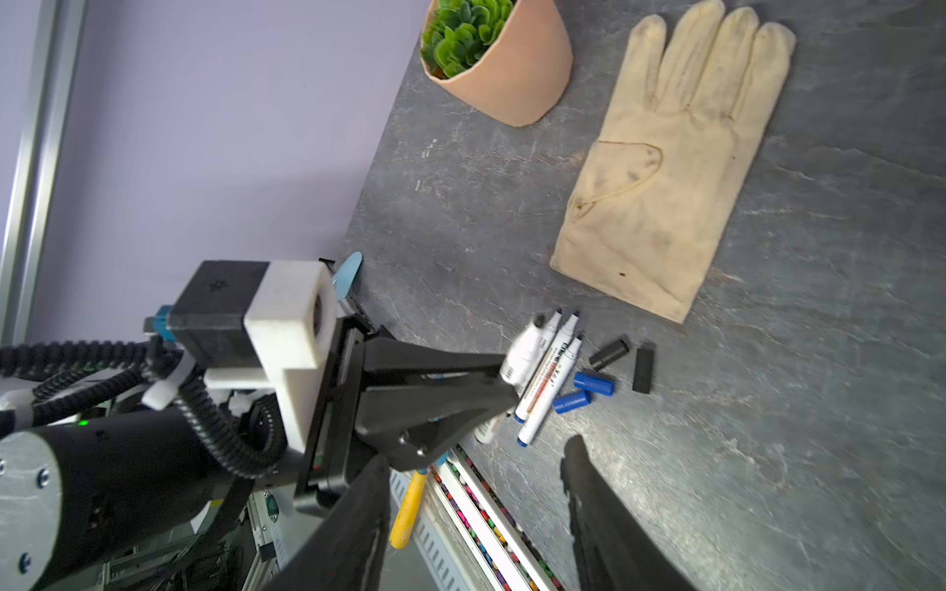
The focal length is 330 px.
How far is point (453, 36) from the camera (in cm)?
31.5
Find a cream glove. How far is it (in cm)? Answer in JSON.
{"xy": [671, 154], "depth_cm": 29.0}
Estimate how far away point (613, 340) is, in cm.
30.7
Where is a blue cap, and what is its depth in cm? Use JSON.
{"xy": [573, 401], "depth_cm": 31.2}
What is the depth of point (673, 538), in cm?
25.9
